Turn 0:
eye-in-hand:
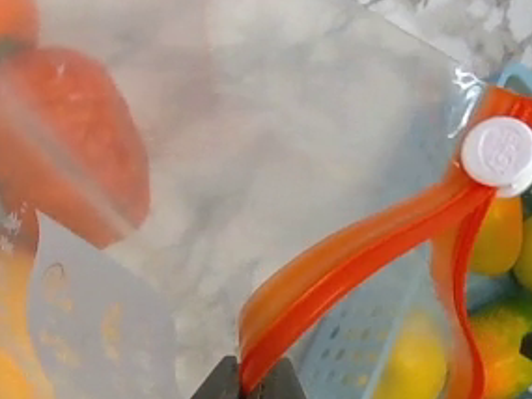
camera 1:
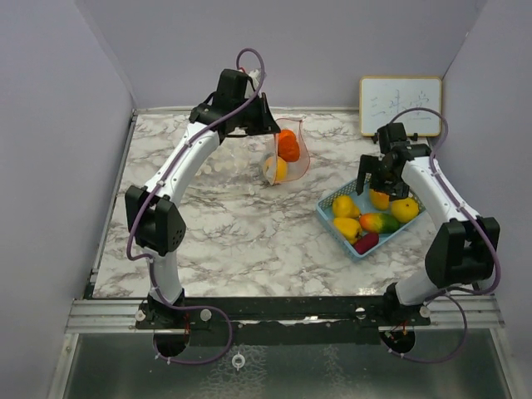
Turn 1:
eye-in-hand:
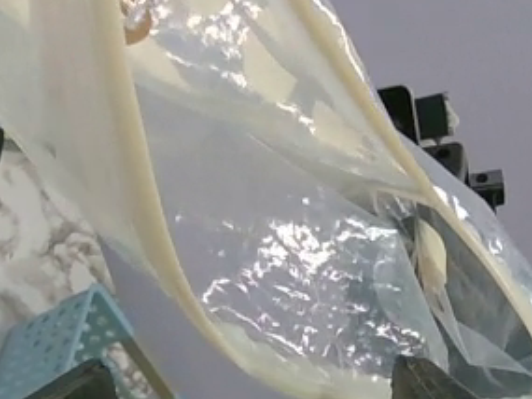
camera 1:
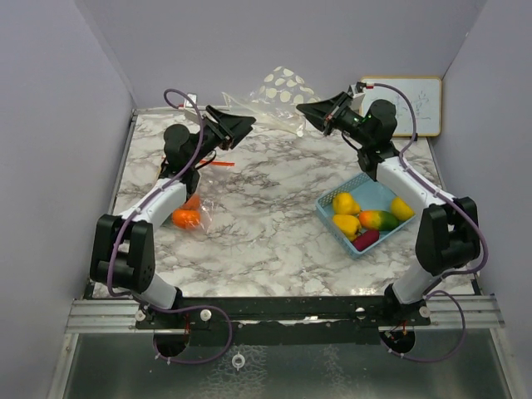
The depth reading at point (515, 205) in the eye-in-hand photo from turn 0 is 527 millimetres.
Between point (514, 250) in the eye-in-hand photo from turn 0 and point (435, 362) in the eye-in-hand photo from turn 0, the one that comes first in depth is point (435, 362) in the eye-in-hand photo from turn 0.
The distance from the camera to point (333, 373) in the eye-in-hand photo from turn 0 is 418 millimetres.
